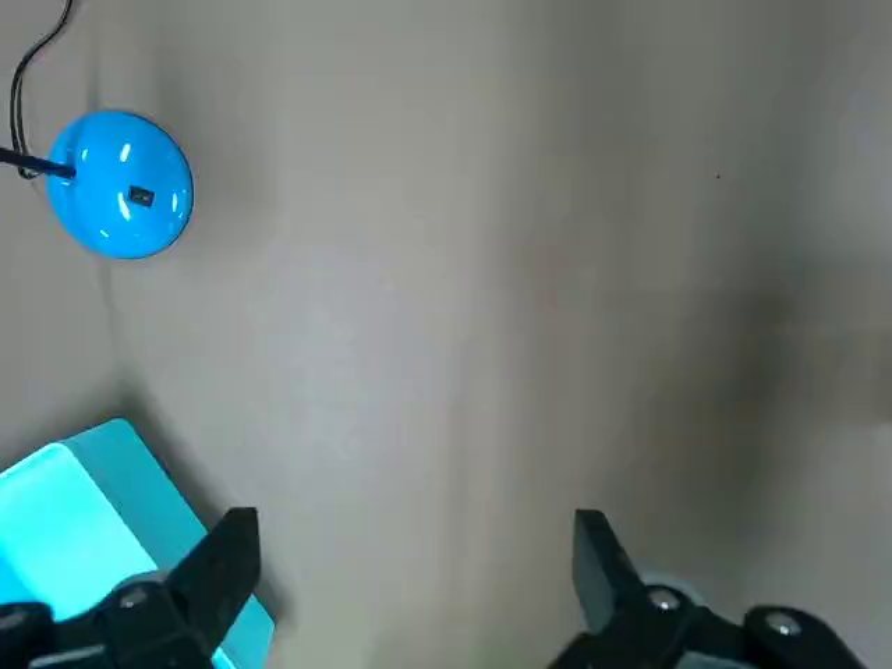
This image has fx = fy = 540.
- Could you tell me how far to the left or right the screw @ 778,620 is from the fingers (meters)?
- About 0.065 meters right, I think.
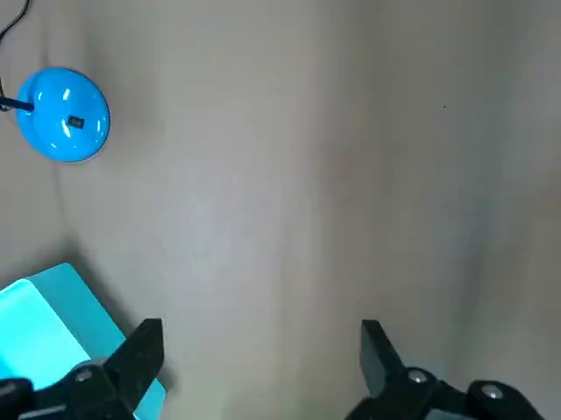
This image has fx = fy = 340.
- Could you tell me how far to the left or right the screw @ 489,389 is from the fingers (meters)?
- About 0.065 meters right, I think.
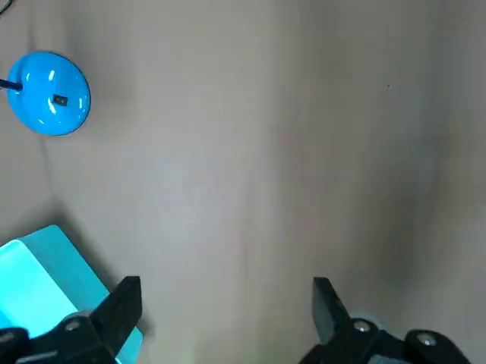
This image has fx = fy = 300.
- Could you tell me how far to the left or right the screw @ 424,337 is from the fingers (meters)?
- About 0.064 meters right, I think.
